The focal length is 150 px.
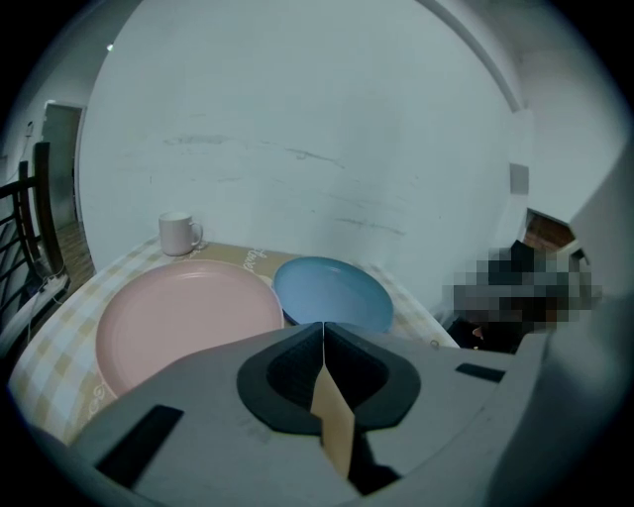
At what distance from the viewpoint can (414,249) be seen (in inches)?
21.79

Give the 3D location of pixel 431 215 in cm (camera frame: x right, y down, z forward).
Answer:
(44.4, -14.5, 50.5)

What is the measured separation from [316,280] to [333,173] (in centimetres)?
29.0

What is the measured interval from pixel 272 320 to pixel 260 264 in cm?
19.6

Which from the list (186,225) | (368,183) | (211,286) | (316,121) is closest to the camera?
(211,286)

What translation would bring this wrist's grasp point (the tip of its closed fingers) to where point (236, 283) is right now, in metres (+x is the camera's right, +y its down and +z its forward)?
(-0.156, 0.004, 0.132)

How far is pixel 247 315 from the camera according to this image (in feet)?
0.665

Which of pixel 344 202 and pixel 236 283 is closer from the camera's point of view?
pixel 236 283

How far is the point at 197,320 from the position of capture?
0.170 meters

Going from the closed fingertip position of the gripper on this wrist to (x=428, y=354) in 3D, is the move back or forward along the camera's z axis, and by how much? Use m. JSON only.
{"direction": "back", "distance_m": 0.059}

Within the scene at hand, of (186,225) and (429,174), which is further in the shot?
(429,174)

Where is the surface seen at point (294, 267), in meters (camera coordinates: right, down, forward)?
(-0.058, 0.038, 0.342)

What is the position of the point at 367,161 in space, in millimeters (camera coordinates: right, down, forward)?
(137, -261, 385)

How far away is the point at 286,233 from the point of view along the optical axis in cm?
42.8

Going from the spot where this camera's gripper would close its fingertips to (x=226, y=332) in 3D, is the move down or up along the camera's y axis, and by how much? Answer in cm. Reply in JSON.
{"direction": "down", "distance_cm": 5.8}

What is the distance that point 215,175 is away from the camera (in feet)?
1.059

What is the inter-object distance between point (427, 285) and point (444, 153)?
62.4 centimetres

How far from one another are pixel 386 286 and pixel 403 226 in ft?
0.789

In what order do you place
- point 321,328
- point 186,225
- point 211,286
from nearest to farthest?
point 321,328 < point 211,286 < point 186,225

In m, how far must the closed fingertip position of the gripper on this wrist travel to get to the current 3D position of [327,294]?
0.210

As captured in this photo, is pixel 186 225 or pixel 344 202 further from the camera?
pixel 344 202

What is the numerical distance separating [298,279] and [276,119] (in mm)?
404

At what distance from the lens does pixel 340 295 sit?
12.65 inches

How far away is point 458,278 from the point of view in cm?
74.5

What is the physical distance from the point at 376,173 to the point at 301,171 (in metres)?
0.224

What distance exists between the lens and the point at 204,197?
338 millimetres

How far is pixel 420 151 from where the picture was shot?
39.2 cm
